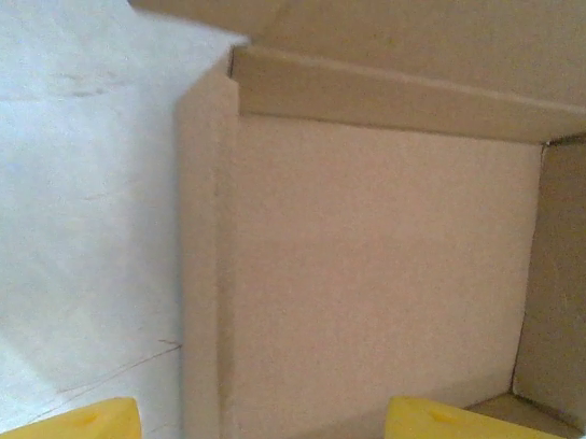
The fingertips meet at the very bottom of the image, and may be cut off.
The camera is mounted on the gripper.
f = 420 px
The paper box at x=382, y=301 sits 0.098 metres from the gripper's fingertips.
